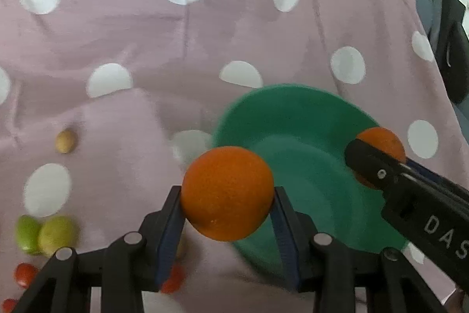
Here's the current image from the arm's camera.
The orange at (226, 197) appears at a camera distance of 0.098 m.
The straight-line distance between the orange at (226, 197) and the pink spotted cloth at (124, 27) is 0.293 m.
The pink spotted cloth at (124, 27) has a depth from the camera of 0.286 m.
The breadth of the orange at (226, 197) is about 0.042 m.
